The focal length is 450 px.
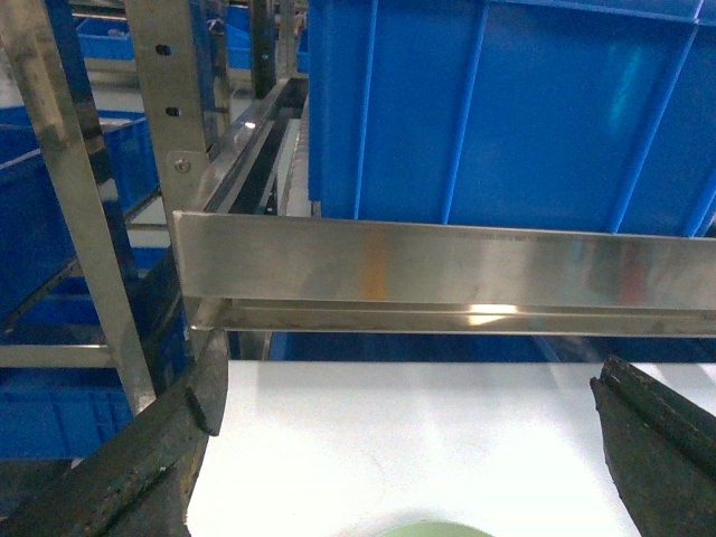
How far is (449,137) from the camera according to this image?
307 millimetres

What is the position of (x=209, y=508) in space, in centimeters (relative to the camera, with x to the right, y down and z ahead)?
(-11.7, 17.2, 33.1)

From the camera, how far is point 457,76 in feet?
0.95

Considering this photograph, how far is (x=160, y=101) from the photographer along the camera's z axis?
1.275 feet

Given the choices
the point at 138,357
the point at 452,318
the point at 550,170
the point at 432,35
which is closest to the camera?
the point at 432,35

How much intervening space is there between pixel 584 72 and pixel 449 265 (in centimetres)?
15.9

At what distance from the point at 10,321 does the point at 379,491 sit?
1.695 ft

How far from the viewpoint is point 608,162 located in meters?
0.33

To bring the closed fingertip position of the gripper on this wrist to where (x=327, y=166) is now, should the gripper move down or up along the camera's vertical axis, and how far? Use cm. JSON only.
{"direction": "up", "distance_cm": 10.1}

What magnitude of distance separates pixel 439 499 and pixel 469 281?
0.17 m

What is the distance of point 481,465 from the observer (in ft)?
1.24

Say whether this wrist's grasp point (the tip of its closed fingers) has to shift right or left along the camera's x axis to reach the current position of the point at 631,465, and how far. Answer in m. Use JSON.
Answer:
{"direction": "right", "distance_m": 0.045}

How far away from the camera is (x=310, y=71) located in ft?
0.96

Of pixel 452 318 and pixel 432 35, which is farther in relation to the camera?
pixel 452 318

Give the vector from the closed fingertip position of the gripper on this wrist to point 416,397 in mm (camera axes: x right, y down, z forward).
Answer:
(38, 93, 328)

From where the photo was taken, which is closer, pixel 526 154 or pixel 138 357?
pixel 526 154

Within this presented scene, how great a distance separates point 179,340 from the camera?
0.60 metres

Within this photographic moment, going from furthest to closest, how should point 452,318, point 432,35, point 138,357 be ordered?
point 138,357, point 452,318, point 432,35

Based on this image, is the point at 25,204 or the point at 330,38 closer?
the point at 330,38

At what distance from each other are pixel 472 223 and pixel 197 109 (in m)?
0.26

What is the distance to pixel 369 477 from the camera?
36.1cm

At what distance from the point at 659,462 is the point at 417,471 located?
31.3 centimetres

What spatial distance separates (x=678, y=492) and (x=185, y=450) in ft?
0.29

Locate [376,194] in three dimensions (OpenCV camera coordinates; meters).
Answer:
(0.007, -0.060, 0.325)

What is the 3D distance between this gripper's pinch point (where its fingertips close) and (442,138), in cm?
24.2

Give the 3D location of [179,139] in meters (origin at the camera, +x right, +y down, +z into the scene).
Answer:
(-0.172, -0.126, 0.409)

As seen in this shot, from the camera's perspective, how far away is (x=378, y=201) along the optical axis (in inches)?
12.93
